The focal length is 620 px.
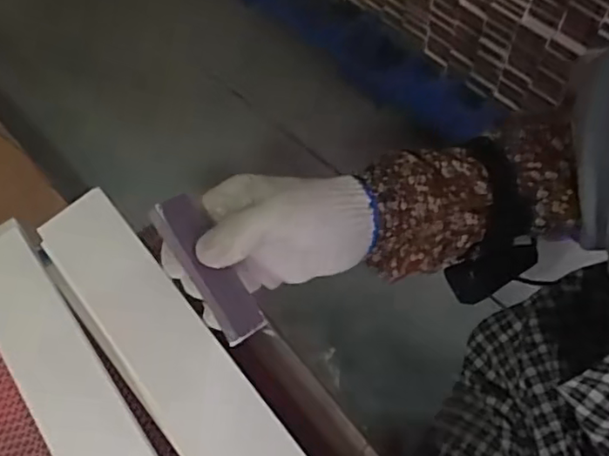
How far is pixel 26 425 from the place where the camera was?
47.5 centimetres

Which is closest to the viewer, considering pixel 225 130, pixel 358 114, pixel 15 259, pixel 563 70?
pixel 15 259

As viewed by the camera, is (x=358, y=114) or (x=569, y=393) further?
(x=358, y=114)

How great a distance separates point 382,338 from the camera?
46.31 inches

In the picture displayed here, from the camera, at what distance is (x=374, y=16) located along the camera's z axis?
4.092ft

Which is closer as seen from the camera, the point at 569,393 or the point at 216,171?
the point at 569,393

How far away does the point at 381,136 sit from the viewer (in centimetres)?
134.1

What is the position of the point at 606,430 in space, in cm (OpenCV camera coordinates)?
(17.4, 11.7, 36.9)

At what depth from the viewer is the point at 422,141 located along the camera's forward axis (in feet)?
4.335

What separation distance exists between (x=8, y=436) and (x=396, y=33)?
1.027m

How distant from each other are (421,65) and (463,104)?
0.144 metres

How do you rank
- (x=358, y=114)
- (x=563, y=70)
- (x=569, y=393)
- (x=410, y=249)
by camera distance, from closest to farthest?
1. (x=569, y=393)
2. (x=410, y=249)
3. (x=563, y=70)
4. (x=358, y=114)

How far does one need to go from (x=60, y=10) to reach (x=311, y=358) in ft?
3.509

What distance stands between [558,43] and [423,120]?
0.358m

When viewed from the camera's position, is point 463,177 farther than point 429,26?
No

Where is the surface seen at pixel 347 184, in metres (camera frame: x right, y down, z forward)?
(0.029, -0.030, 0.425)

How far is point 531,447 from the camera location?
50.1 cm

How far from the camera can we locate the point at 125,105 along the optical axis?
1.616 metres

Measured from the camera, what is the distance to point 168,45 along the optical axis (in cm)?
145.1

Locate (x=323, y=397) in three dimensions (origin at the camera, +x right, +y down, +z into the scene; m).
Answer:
(0.014, 0.129, 0.476)

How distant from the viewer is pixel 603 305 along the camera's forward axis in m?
0.540

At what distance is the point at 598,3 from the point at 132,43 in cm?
101.5

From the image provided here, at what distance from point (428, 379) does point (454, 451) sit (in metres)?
0.656
